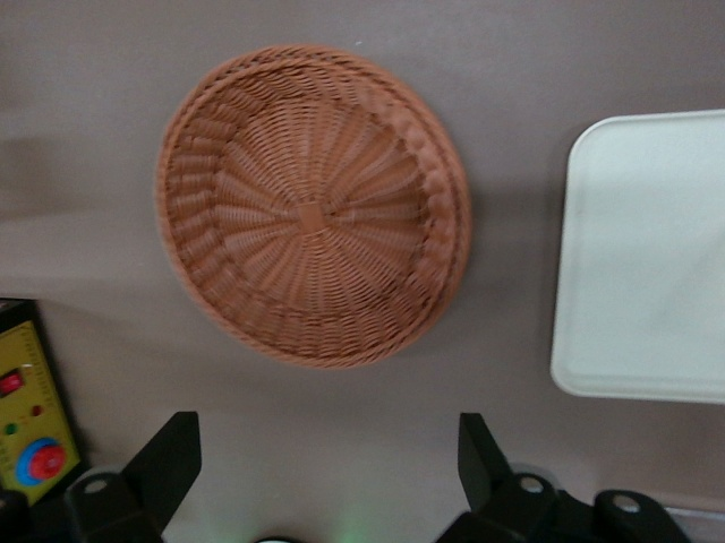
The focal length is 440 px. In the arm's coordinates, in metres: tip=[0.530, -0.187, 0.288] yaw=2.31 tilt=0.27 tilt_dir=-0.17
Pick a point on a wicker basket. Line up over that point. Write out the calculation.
Wicker basket: at (312, 203)
Going straight down, the gripper lands at: (413, 238)
Error right in the picture ≈ -0.100 m
Error up in the picture ≈ 0.031 m
Picture right, in the arm's axes = (cos(yaw), sin(yaw)) = (cos(2.31), sin(2.31)) = (-0.674, 0.739)
Picture up, in the arm's axes = (-sin(yaw), cos(yaw)) = (-0.739, -0.674)
Move = error right × picture right + error up × picture up = -0.100 × (-0.674, 0.739) + 0.031 × (-0.739, -0.674) = (0.044, -0.095) m
New position = tip + move = (0.530, -0.187) + (0.044, -0.095) = (0.574, -0.282) m
Length of the move = √(0.044² + (-0.095)²) = 0.105 m
Lined up before the move (within 0.02 m)? 0.105 ≥ 0.02, so no
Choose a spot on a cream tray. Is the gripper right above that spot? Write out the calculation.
Cream tray: at (589, 283)
Going straight down, the gripper lands at: (413, 238)
Error right in the picture ≈ 0.165 m
Error up in the picture ≈ -0.040 m
Picture right, in the arm's axes = (cos(yaw), sin(yaw)) = (cos(2.31), sin(2.31)) = (-0.674, 0.739)
Picture up, in the arm's axes = (-sin(yaw), cos(yaw)) = (-0.739, -0.674)
Move = error right × picture right + error up × picture up = 0.165 × (-0.674, 0.739) + (-0.040) × (-0.739, -0.674) = (-0.082, 0.149) m
New position = tip + move = (0.530, -0.187) + (-0.082, 0.149) = (0.448, -0.038) m
Length of the move = √((-0.082)² + 0.149²) = 0.170 m
Lined up (within 0.02 m)? 0.170 ≥ 0.02, so no
